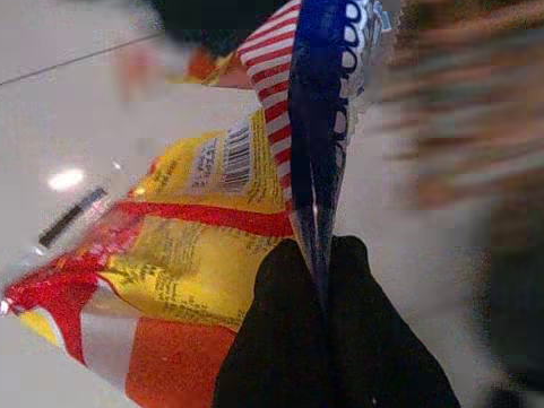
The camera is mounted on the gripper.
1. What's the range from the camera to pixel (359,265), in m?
about 0.080 m
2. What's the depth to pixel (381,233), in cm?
about 64.0 cm
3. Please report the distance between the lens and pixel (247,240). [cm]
about 13.1 cm
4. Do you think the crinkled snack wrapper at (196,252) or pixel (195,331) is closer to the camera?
pixel (195,331)
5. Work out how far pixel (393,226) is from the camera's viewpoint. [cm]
about 64.1 cm
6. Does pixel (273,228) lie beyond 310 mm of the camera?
no
